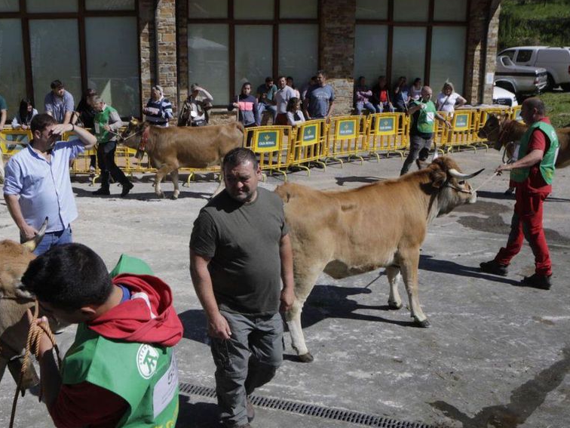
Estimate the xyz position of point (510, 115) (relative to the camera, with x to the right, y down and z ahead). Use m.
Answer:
(5.71, -2.51, 18.38)

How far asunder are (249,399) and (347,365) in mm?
1236

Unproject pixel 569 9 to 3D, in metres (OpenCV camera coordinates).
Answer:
(16.92, -12.20, 43.37)

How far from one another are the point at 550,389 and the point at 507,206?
6.65 metres

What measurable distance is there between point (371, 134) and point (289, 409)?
38.8 feet

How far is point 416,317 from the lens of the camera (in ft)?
22.2

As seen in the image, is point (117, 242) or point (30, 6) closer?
point (117, 242)

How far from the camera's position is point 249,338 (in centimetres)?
469

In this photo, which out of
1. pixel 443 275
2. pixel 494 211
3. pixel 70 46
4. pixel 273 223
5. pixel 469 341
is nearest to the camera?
pixel 273 223

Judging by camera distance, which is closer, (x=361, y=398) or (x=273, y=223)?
(x=273, y=223)

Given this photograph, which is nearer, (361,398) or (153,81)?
(361,398)

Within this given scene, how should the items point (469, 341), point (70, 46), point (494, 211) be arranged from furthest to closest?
1. point (70, 46)
2. point (494, 211)
3. point (469, 341)

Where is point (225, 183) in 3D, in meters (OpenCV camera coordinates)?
(-0.37, -0.19, 4.36)

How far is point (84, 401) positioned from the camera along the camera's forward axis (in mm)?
2426

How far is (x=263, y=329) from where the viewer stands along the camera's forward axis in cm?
461

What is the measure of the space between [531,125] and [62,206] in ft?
16.7

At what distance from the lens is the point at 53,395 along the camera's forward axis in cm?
264

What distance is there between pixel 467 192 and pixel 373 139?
9.46 m

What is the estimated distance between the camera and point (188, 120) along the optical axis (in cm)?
1520

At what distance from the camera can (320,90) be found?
16.4 m

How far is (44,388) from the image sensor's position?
2642 millimetres

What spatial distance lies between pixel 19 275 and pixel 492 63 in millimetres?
19068

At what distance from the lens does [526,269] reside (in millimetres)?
8659
